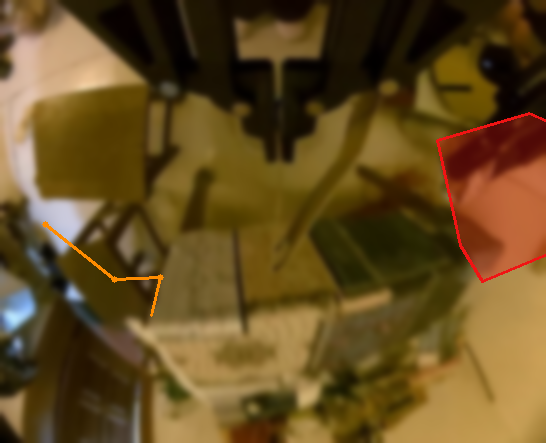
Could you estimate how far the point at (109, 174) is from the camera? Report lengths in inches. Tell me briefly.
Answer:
Depth: 15.7 inches.
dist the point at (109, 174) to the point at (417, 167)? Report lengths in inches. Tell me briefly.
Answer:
It comes to 50.0 inches.
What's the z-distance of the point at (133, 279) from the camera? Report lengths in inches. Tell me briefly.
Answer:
I'd say 22.2 inches.
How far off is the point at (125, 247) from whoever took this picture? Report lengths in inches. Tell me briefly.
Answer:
The camera is 38.5 inches from the point at (125, 247).
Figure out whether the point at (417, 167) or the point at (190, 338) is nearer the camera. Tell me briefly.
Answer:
The point at (190, 338) is nearer the lens.
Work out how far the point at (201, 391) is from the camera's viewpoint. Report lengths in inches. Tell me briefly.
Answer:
About 15.0 inches from the camera.
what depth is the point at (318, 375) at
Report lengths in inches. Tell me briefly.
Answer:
Depth: 15.6 inches.
